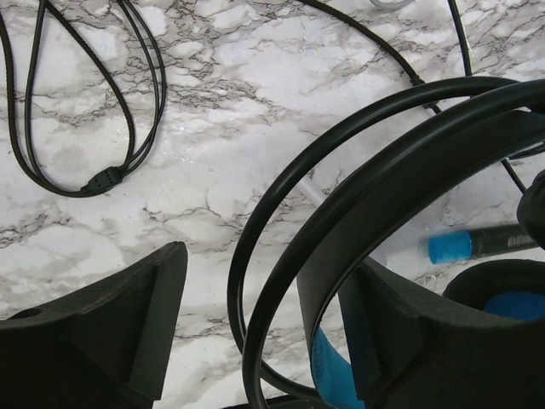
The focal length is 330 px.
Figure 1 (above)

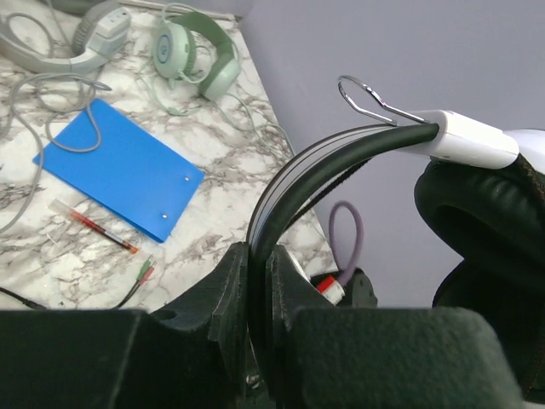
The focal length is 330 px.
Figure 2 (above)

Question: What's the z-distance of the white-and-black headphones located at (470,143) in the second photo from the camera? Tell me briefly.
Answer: Estimated at 12.7 cm.

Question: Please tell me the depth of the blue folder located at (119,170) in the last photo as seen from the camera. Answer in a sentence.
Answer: It's 55.8 cm away.

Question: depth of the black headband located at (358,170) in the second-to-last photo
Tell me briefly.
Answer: About 8.5 cm.

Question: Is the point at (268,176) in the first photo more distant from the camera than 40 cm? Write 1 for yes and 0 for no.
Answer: 0

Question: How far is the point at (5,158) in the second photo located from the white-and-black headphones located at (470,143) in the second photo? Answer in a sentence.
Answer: That's roughly 57.2 cm.

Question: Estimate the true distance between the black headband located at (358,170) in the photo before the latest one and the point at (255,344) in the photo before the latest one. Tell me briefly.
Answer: Approximately 5.9 cm.

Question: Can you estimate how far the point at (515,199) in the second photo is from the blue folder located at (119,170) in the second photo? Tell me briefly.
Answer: Just about 55.9 cm.

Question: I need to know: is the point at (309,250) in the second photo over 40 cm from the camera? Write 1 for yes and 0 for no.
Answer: 1

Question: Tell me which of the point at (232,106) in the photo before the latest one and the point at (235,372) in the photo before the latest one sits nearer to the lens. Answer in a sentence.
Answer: It's the point at (232,106) in the photo before the latest one.

